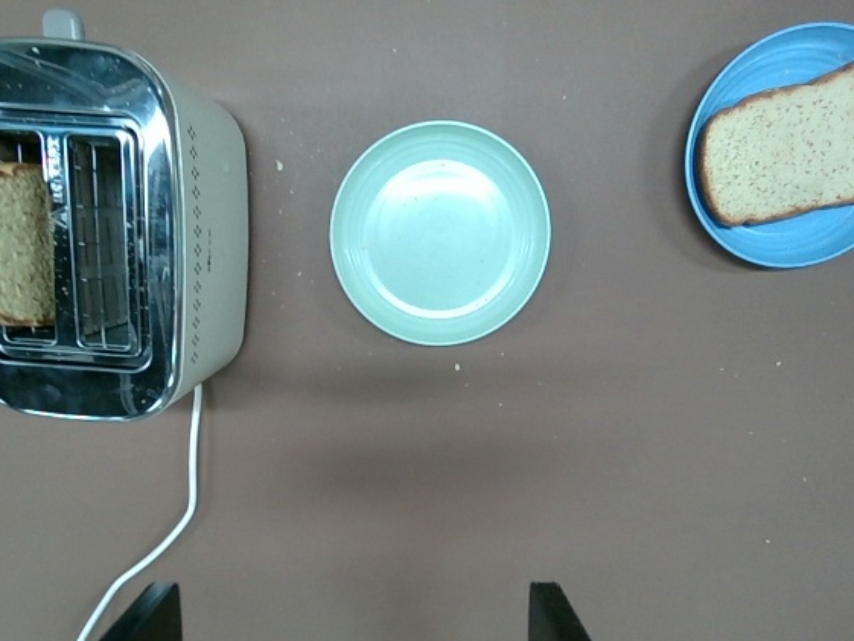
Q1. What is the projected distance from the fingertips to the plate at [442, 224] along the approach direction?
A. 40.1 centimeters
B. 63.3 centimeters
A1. A.

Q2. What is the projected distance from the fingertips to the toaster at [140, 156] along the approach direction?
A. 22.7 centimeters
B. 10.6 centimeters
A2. A.

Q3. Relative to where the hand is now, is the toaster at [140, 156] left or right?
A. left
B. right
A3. A.

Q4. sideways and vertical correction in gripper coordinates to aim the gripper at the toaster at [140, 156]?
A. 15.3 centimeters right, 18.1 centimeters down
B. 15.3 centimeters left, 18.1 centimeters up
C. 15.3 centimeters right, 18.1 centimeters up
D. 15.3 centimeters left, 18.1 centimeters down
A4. B.

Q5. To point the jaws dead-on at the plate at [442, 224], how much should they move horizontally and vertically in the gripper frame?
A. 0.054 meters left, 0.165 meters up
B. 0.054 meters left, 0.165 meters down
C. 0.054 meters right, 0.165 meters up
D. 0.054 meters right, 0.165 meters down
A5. C.

